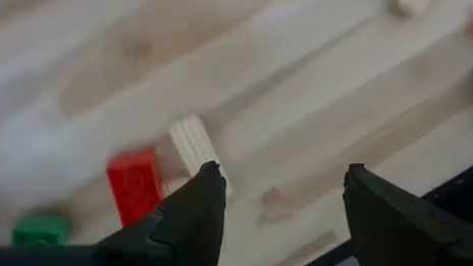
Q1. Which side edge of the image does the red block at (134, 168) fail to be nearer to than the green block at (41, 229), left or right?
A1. left

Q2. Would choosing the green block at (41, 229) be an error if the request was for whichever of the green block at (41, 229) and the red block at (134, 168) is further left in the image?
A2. no

